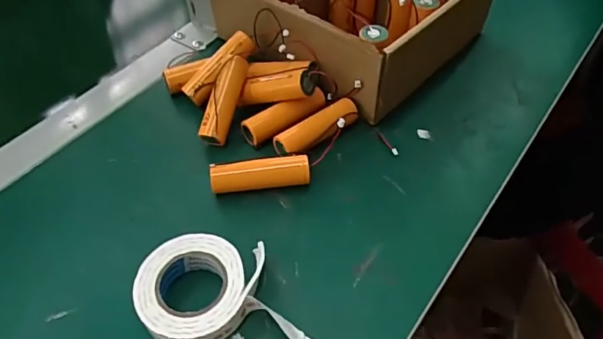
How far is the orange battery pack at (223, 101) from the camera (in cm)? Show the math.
Endpoints: (237, 55), (209, 143)
Physical span ~ 7.4 cm
Span in the image = sqrt((237 - 209)**2 + (143 - 55)**2) = 92 px
Focal length ~ 490 px
Depth = focal length * physical span / span in the image = 490 * 7.4 / 92 = 39.4 cm
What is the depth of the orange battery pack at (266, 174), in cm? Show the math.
Endpoints: (209, 179), (310, 169)
Physical span ~ 7.3 cm
Span in the image = sqrt((310 - 209)**2 + (179 - 169)**2) = 101 px
Depth = focal length * physical span / span in the image = 490 * 7.3 / 101 = 35.4 cm
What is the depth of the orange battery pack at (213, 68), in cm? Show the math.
Endpoints: (188, 97), (249, 36)
Physical span ~ 7.2 cm
Span in the image = sqrt((249 - 188)**2 + (97 - 36)**2) = 86 px
Depth = focal length * physical span / span in the image = 490 * 7.2 / 86 = 41.0 cm
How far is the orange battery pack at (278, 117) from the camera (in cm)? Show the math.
Endpoints: (244, 137), (322, 91)
Physical span ~ 7.3 cm
Span in the image = sqrt((322 - 244)**2 + (137 - 91)**2) = 91 px
Depth = focal length * physical span / span in the image = 490 * 7.3 / 91 = 39.3 cm
